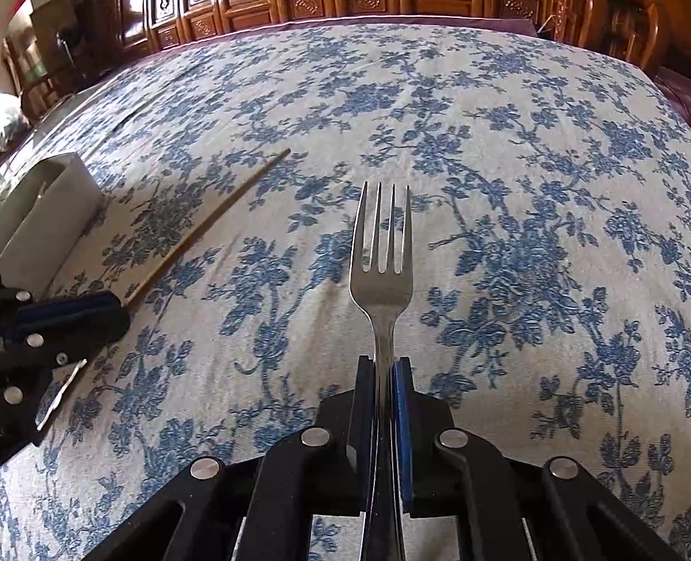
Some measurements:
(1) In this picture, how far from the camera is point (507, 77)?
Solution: about 28.8 centimetres
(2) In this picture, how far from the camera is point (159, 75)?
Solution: about 49.0 centimetres
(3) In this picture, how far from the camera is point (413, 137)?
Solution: about 23.5 centimetres
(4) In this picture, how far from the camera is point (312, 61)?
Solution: about 36.6 centimetres
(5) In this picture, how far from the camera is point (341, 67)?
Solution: about 33.8 centimetres
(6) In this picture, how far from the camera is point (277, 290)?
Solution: about 17.4 centimetres
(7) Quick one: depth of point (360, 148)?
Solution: about 23.4 centimetres
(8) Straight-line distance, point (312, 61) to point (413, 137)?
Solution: about 22.6 centimetres
